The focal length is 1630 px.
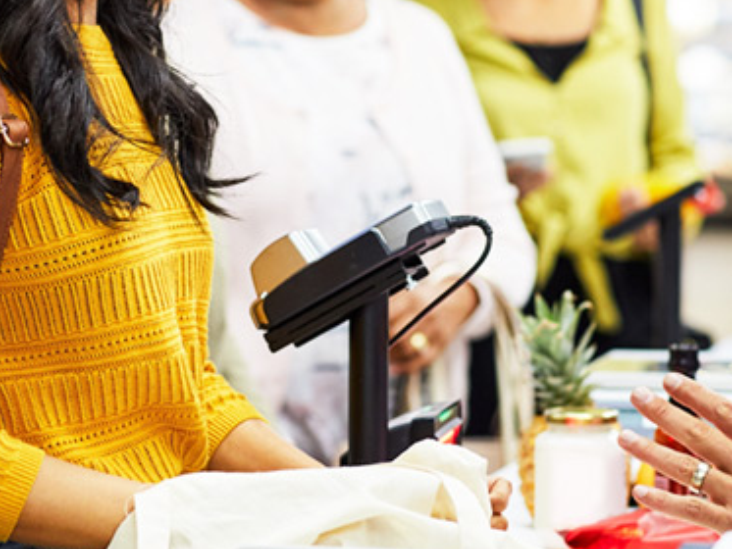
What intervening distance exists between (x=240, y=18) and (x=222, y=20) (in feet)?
0.11

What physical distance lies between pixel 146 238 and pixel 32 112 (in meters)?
0.19

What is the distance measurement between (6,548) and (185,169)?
0.51 metres

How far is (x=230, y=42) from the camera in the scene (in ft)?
9.90

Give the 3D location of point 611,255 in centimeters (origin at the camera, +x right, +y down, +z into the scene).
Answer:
(56, -4, 375)

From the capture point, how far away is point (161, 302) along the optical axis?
5.89 ft

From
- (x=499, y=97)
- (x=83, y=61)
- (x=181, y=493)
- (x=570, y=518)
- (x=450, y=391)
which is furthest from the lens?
(x=499, y=97)

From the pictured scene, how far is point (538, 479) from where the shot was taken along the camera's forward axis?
7.37 feet

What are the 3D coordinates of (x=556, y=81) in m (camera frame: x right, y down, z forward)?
(0.43, -0.43, 3.66)

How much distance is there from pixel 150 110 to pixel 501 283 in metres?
1.09

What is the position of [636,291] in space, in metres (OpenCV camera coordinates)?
(0.63, 0.04, 3.79)

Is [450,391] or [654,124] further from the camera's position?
[654,124]

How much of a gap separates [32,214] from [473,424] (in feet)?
6.52

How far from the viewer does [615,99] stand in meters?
3.67

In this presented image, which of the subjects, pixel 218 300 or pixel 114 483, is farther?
pixel 218 300

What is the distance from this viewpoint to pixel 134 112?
6.38ft

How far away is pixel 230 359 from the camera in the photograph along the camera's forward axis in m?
2.52

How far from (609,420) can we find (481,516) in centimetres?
84

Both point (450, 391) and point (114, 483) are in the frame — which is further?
point (450, 391)

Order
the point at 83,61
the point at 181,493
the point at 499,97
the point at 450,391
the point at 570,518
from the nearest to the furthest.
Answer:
1. the point at 181,493
2. the point at 83,61
3. the point at 570,518
4. the point at 450,391
5. the point at 499,97

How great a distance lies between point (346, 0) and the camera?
3163mm

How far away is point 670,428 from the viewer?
1.57m

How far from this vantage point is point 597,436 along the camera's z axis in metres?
2.26
